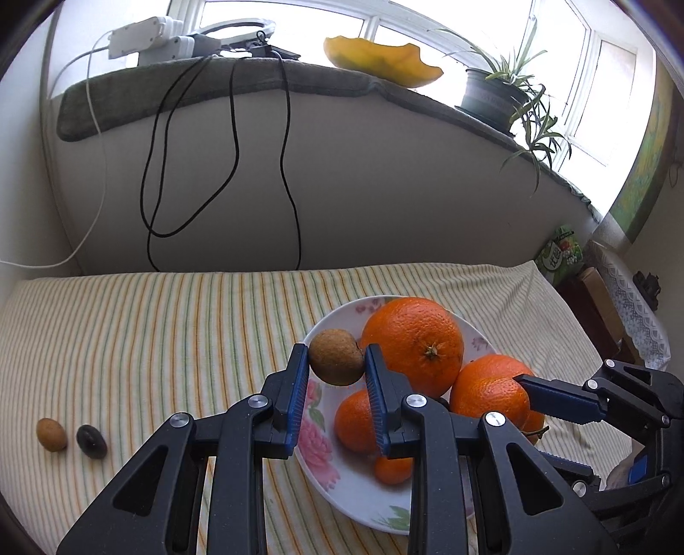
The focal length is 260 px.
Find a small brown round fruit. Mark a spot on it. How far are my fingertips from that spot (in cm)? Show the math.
Where the fingertips would meet: at (336, 352), depth ≈ 13.1 cm
Small brown round fruit: at (337, 357), depth ≈ 10.9 cm
Ahead = object depth - fingertip depth = 10.9 - 13.1 = -2.2 cm
Right of the fingertips ≈ 0.0 cm
Down from the fingertips ≈ -0.4 cm
Straight-line distance = √(ahead² + right² + down²) = √((-2.2)² + 0.0² + (-0.4)²) = 2.2 cm
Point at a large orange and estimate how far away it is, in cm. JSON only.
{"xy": [415, 344], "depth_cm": 14.3}
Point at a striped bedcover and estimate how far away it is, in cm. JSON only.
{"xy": [171, 342], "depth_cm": 16.4}
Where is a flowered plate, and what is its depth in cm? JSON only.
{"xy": [342, 478], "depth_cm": 11.2}
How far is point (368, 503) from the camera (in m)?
0.102
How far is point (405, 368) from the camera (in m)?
0.141
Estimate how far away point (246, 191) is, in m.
0.312
